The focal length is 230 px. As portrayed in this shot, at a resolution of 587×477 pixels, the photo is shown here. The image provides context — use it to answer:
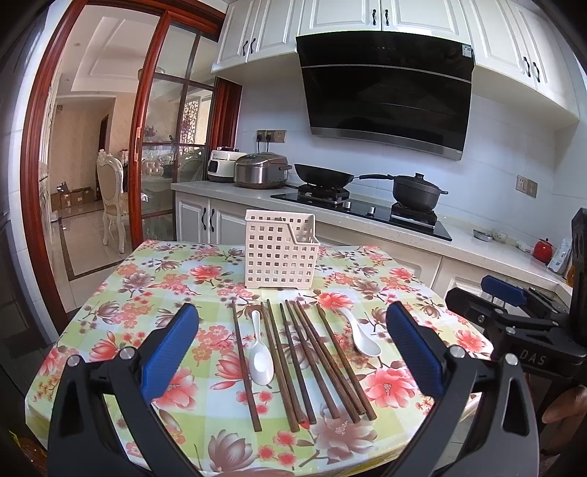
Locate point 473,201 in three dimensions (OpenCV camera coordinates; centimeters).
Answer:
(103.0, -22.6, 97.8)

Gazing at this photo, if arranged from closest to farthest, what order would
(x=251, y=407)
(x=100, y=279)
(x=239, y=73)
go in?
(x=251, y=407) → (x=239, y=73) → (x=100, y=279)

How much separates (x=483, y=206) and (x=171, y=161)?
2065 millimetres

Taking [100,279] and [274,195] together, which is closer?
[274,195]

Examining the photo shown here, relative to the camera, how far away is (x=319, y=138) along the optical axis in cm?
136.8

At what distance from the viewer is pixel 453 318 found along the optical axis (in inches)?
15.69

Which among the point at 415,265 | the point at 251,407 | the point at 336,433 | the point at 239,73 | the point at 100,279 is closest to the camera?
the point at 336,433

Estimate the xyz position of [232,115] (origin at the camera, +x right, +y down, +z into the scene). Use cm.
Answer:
(-49.3, -103.1, 161.5)

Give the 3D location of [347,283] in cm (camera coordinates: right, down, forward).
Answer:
(13.2, 10.1, 52.5)

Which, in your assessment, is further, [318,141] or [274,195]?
[318,141]

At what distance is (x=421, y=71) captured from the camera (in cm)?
70.1

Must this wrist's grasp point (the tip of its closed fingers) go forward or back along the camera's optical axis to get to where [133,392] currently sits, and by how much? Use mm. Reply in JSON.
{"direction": "back", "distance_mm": 84}

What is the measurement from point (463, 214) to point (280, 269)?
1177 mm

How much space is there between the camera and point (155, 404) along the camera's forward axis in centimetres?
17.7

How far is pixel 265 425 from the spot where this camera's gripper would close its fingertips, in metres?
0.180

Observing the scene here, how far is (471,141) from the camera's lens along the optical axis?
89.8 cm

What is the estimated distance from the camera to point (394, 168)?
1.183 metres

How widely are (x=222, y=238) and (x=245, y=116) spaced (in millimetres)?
1079

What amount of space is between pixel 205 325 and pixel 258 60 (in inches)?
56.60

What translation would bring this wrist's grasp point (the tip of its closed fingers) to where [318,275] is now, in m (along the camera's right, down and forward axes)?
(0.063, 0.049, 0.418)

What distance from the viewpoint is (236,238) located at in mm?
1128

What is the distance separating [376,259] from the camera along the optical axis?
69.2 centimetres

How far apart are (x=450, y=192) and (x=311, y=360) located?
123.6 centimetres

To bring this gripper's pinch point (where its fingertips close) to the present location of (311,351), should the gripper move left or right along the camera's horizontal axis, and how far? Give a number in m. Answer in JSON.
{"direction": "right", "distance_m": 0.028}

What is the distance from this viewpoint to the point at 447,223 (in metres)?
1.045

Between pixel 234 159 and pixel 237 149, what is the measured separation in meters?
0.317

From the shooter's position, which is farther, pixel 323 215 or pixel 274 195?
pixel 274 195
